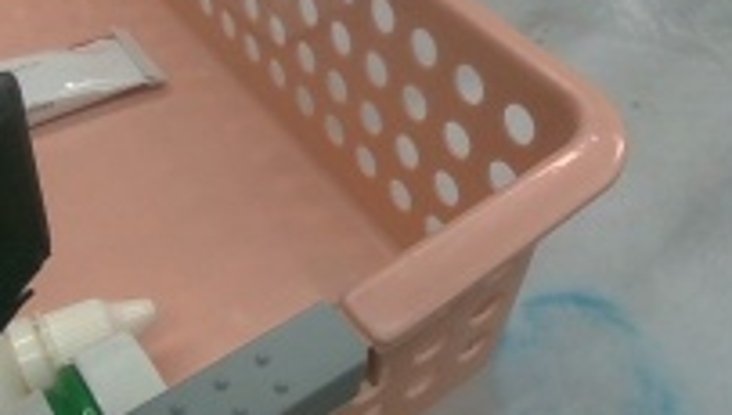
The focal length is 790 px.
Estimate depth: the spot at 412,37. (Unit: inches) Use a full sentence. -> Along the camera's viewing axis, the spot at 412,37 is 6.8 in out.
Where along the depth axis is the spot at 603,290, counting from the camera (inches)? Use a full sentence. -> The spot at 603,290 appears at a camera distance of 8.5 in.
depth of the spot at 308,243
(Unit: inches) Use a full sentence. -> From the viewpoint of this photo, the spot at 308,243 is 8.6 in away.
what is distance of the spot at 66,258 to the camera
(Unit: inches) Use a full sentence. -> From where the picture was taken, the spot at 66,258 is about 8.4 in away.
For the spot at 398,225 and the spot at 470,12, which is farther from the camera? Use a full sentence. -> Of the spot at 398,225 and the spot at 470,12, the more remote from the camera is the spot at 398,225.
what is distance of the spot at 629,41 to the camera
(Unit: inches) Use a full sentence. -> From the lens, the spot at 629,41 is about 11.4 in away.
